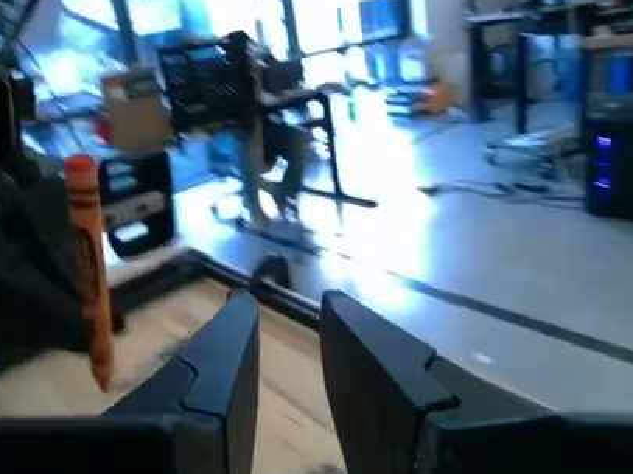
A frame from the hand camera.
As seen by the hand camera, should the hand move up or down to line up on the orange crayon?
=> Up
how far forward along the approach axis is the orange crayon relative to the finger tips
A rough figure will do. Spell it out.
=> Five centimetres
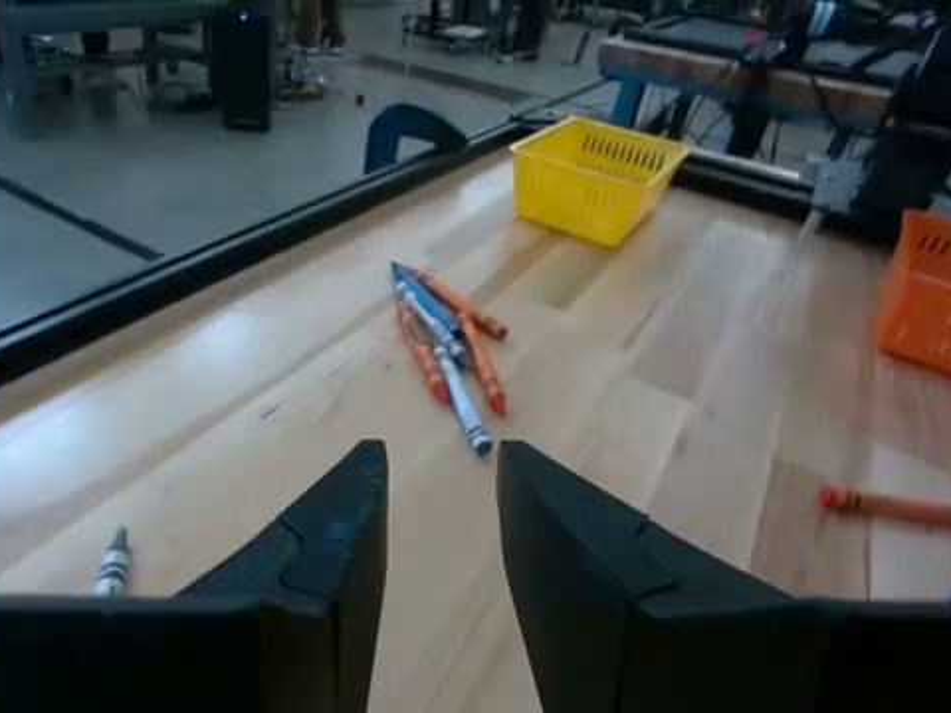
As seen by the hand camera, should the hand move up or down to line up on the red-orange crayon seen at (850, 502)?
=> Down
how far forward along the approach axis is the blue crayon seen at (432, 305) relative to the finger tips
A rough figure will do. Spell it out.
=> Twenty-eight centimetres
